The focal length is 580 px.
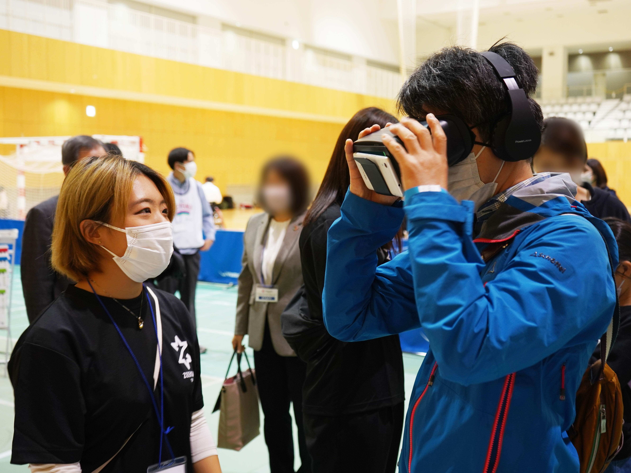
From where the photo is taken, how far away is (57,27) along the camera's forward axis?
1518cm

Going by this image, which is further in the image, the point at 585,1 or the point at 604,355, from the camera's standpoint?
the point at 585,1

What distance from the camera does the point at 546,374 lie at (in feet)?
3.37

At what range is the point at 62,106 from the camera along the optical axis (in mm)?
16281

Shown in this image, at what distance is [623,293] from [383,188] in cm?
156

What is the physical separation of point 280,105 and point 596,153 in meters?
12.0

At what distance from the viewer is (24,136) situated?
16.0 m

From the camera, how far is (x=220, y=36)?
1947 cm

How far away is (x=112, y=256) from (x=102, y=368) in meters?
0.33

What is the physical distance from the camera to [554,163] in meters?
2.59

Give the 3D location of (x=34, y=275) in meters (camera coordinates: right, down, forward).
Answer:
(-1.54, 0.22, 3.21)

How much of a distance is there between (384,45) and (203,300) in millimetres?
20298

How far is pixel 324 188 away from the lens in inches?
88.1

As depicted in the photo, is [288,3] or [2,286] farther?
[288,3]

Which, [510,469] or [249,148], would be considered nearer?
[510,469]

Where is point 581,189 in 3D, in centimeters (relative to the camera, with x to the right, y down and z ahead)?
(145, -25, 312)

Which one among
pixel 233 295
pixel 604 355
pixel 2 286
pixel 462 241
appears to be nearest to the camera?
pixel 462 241

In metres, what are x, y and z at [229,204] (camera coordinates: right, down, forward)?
(-3.14, -1.18, 21.27)

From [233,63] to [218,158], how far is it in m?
3.44

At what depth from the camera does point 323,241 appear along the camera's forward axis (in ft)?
6.79

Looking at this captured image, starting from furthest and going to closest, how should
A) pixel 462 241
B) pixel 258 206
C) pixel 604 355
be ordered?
pixel 258 206 > pixel 604 355 > pixel 462 241

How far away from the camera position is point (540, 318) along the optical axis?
902 millimetres

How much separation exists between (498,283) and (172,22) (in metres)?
19.0
